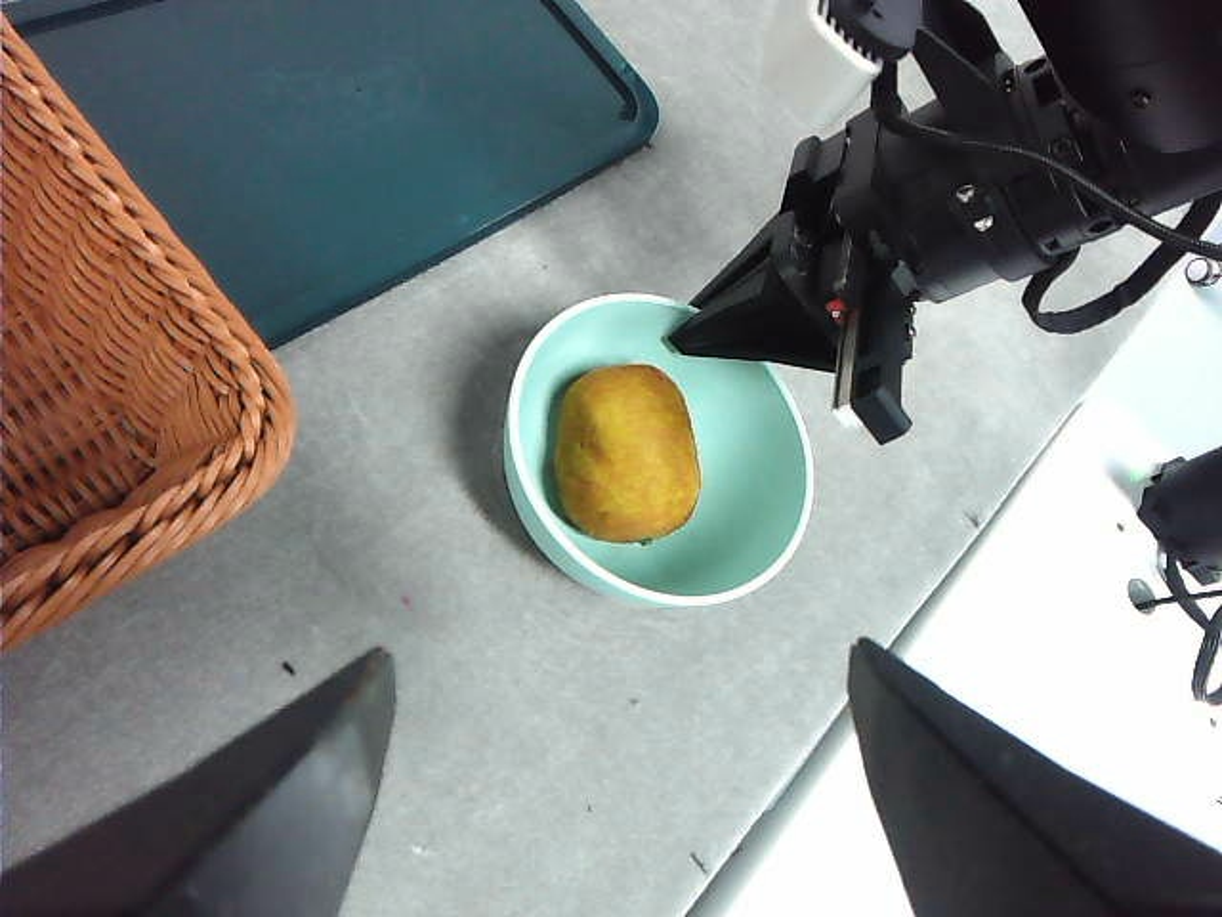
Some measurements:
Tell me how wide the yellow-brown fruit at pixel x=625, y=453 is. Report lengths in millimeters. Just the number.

55

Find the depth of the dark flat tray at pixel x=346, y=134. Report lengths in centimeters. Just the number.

36.4

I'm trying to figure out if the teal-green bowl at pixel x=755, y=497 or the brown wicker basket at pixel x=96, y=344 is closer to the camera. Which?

brown wicker basket

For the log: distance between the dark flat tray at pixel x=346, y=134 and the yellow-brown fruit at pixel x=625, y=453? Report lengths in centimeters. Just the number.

18.5

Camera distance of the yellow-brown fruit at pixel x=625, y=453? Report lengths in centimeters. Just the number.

31.2

